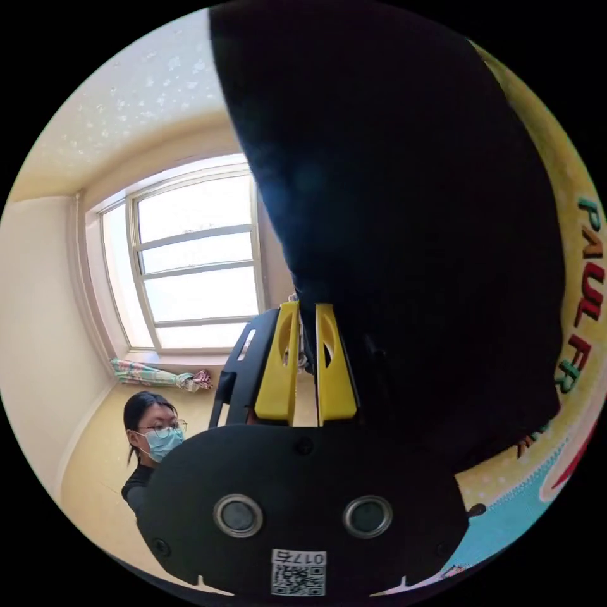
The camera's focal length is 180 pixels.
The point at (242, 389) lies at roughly 7 centimetres from the camera.
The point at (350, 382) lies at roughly 7 centimetres from the camera.
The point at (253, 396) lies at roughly 6 centimetres from the camera.
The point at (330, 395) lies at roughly 7 centimetres from the camera.
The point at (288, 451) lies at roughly 4 centimetres from the camera.
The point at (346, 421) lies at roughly 6 centimetres from the camera.
